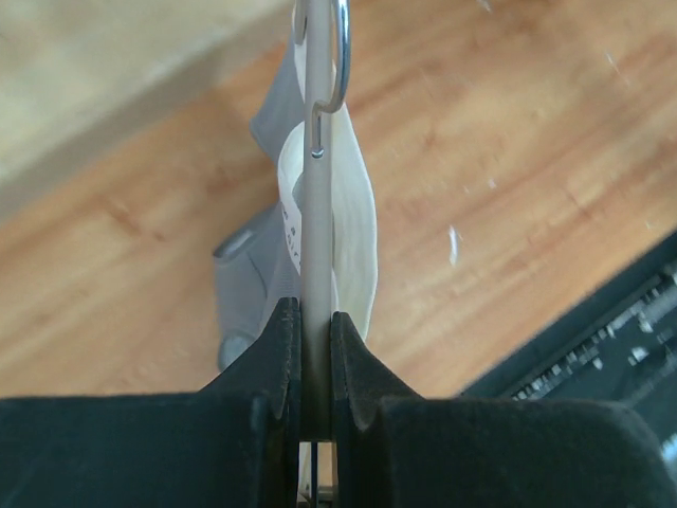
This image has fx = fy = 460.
1. Does the surface at (156,102) appear deeper in the image than the surface at (526,436)? Return a boolean.
True
2. Distance of the surface at (63,140) relative to the surface at (547,279)?
Roughly 427 millimetres.
3. How far is the surface at (522,118) from where the picture was taken?
Roughly 449 millimetres.
4. what depth is the surface at (523,58) at
Roughly 458 millimetres.
5. Is the camera more than 760 millimetres away from the surface at (63,140)? Return a boolean.
False
6. How far away from the viewer does the surface at (240,230) sit?
Roughly 394 millimetres.
